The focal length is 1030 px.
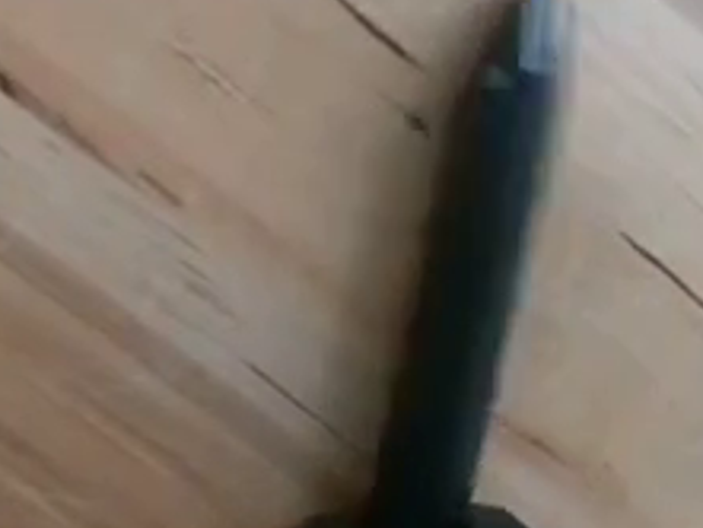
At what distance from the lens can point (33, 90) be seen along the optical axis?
0.092 meters

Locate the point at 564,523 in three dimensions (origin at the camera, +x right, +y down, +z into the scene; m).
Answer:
(0.022, 0.027, 0.106)

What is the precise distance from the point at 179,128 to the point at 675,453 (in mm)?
60

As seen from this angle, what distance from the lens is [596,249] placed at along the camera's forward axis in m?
0.103

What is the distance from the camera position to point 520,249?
97 millimetres

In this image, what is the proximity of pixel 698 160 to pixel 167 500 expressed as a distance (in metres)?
0.062

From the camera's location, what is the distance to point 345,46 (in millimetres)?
96

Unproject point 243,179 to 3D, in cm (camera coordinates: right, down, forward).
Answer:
(-1.0, -0.8, 9.6)

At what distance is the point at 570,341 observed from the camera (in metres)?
0.104

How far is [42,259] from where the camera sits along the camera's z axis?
0.308 ft

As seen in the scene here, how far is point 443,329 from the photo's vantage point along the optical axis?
0.316 ft

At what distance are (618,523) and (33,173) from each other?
6.8cm

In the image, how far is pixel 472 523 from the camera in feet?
0.322

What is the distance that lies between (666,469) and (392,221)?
0.039 metres

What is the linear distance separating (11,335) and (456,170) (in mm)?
44

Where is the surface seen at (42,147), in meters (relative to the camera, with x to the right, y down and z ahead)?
(-0.028, -0.010, 0.093)

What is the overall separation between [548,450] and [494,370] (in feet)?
0.042

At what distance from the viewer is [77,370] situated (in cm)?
9.6
